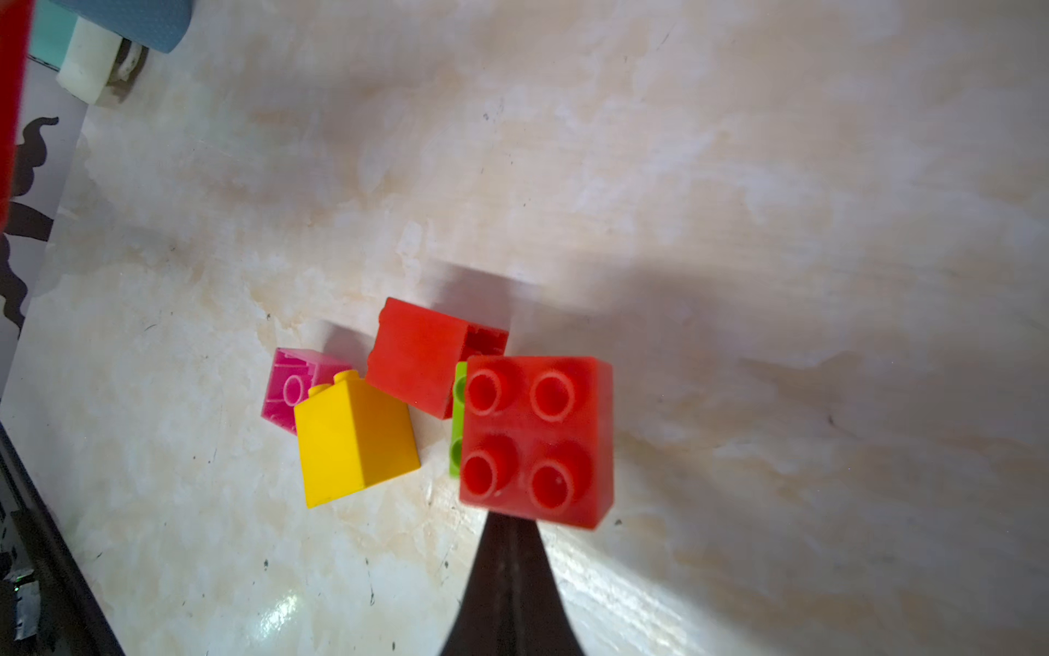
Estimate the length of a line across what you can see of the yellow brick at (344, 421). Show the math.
Real size ≈ 3.9 cm
Edge pixels: (331, 385), (367, 486)
Size in the image = √((367 − 331)² + (486 − 385)²) = 107 px
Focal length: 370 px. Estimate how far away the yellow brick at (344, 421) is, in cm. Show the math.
Depth = focal length × real size / size in the image = 370 × 3.9 / 107 = 13.5 cm
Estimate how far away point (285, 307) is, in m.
0.22
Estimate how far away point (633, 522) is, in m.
0.12
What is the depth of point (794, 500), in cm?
10.5
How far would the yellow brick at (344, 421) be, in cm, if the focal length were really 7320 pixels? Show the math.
Depth = focal length × real size / size in the image = 7320 × 3.9 / 107 = 266.8 cm
